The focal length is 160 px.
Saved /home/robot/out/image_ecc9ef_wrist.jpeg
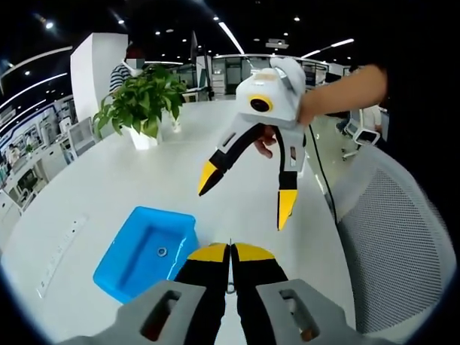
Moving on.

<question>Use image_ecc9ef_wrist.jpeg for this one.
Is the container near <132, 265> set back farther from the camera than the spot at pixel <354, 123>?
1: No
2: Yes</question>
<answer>1: No</answer>
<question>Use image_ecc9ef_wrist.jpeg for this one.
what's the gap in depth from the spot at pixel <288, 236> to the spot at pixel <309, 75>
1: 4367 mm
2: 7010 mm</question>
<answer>1: 4367 mm</answer>
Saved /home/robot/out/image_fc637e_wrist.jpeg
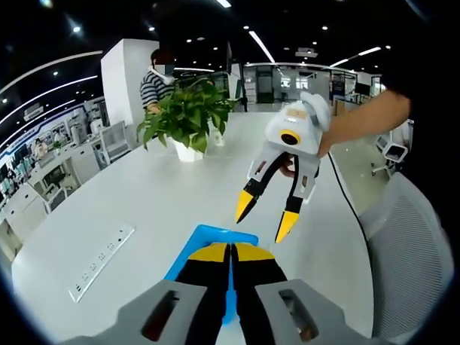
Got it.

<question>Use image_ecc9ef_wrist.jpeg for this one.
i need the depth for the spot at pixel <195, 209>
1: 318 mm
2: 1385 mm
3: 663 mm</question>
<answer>1: 318 mm</answer>
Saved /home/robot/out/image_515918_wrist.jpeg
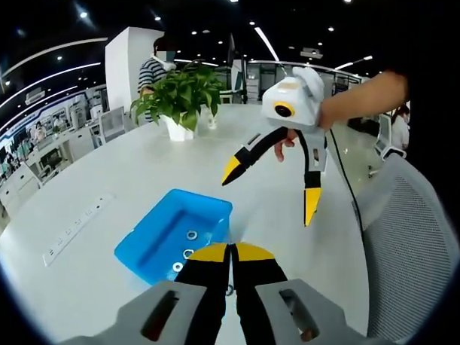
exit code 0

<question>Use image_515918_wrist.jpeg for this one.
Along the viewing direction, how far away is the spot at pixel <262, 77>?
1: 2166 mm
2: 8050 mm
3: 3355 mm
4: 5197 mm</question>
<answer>4: 5197 mm</answer>
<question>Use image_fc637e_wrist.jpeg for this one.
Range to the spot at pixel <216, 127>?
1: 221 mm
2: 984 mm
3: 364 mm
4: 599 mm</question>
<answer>4: 599 mm</answer>
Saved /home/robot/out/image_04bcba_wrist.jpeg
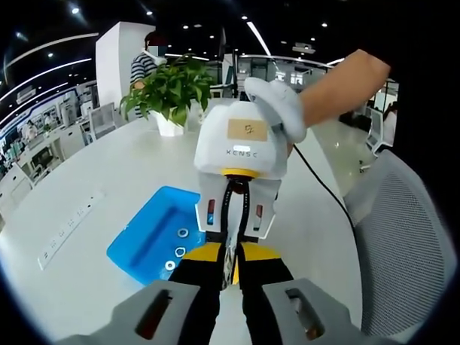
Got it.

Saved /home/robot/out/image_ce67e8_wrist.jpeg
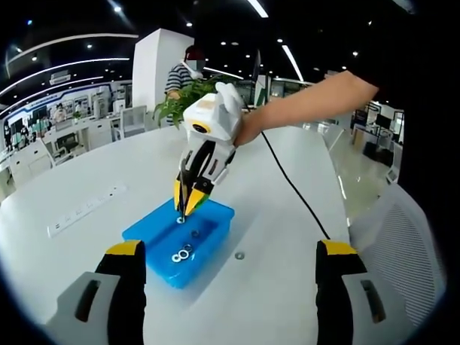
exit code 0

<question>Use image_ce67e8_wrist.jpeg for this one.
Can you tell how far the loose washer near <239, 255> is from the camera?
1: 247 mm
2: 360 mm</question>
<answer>1: 247 mm</answer>
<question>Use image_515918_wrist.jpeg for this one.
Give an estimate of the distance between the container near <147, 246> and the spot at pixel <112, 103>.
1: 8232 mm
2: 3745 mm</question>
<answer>2: 3745 mm</answer>
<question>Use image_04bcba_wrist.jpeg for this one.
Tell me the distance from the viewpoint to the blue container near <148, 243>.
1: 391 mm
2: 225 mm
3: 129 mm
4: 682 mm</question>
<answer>2: 225 mm</answer>
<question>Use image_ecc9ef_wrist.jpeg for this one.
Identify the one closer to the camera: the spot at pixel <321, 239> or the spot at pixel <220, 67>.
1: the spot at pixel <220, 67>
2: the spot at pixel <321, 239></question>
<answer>2: the spot at pixel <321, 239></answer>
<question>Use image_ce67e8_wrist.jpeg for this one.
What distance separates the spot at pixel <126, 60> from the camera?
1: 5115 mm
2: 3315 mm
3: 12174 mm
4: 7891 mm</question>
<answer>2: 3315 mm</answer>
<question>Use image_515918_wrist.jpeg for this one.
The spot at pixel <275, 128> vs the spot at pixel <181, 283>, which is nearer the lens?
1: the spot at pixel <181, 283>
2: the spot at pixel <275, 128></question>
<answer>1: the spot at pixel <181, 283></answer>
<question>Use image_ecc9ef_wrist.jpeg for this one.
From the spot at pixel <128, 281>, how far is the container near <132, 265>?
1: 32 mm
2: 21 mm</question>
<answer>1: 32 mm</answer>
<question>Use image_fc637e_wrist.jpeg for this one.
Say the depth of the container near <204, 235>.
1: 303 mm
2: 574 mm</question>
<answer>1: 303 mm</answer>
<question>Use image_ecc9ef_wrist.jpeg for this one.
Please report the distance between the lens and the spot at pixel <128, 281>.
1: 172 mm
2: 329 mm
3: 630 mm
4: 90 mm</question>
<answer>1: 172 mm</answer>
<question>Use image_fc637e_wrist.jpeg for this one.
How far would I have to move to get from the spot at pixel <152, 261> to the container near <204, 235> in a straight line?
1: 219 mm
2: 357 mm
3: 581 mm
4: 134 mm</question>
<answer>4: 134 mm</answer>
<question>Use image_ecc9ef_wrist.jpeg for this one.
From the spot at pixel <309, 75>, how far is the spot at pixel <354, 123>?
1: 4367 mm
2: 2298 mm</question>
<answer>1: 4367 mm</answer>
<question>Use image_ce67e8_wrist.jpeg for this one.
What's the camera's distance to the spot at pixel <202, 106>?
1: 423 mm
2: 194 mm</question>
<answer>2: 194 mm</answer>
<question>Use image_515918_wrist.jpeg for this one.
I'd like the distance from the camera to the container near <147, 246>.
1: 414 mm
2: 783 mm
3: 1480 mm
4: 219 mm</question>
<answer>4: 219 mm</answer>
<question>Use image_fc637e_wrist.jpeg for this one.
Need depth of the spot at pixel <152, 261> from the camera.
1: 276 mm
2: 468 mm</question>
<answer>1: 276 mm</answer>
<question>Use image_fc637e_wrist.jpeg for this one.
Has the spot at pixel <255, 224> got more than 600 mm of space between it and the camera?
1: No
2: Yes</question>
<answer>1: No</answer>
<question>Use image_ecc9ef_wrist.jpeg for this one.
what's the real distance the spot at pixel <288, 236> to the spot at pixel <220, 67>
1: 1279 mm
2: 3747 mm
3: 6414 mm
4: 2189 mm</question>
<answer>3: 6414 mm</answer>
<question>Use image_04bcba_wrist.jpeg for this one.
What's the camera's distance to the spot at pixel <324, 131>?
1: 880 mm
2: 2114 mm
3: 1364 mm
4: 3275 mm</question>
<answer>4: 3275 mm</answer>
